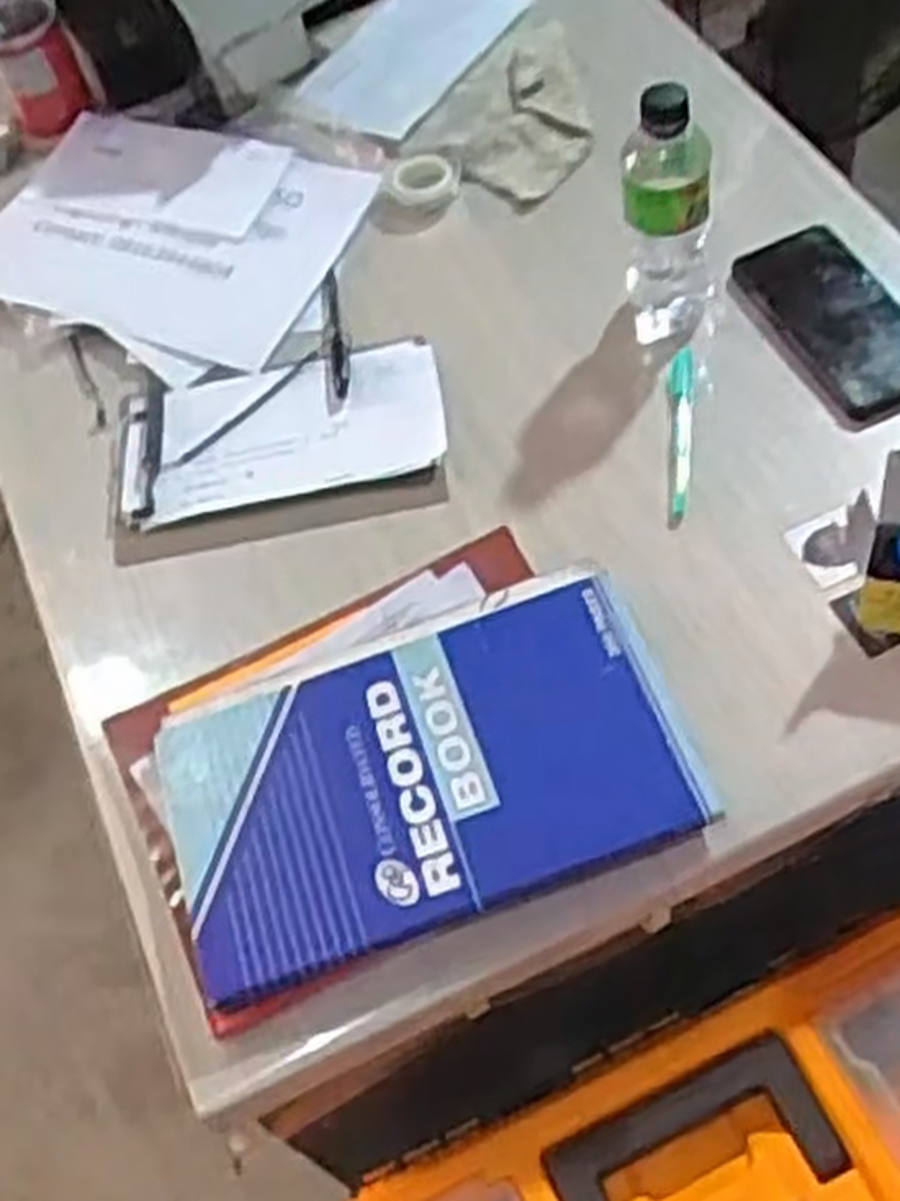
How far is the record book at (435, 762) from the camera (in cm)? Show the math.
Endpoints: (181, 871), (661, 687)
True size ≈ 28.5 cm
Size in pixels = √((661 − 181)² + (871 − 687)²) = 514 px
Focal length ≈ 1290 px
Depth = focal length × true size ÷ size in pixels = 1290 × 28.5 ÷ 514 = 71.5 cm
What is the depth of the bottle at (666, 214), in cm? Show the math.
Endpoints: (664, 81), (668, 342)
True size ≈ 17.2 cm
Size in pixels = √((668 − 664)² + (342 − 81)²) = 261 px
Depth = focal length × true size ÷ size in pixels = 1290 × 17.2 ÷ 261 = 85.0 cm
